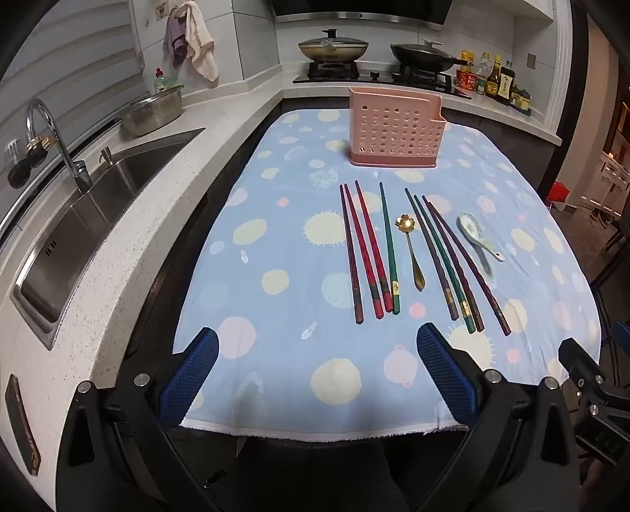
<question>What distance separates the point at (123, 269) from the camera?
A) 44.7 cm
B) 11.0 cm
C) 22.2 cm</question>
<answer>C) 22.2 cm</answer>
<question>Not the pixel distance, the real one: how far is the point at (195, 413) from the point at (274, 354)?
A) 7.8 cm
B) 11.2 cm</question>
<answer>B) 11.2 cm</answer>
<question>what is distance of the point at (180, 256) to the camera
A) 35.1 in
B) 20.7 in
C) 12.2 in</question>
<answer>C) 12.2 in</answer>
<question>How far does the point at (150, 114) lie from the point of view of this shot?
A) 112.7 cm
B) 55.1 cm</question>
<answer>B) 55.1 cm</answer>
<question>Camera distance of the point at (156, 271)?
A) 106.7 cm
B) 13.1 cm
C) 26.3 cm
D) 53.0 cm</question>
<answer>C) 26.3 cm</answer>
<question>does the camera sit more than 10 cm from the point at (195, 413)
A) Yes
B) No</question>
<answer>A) Yes</answer>
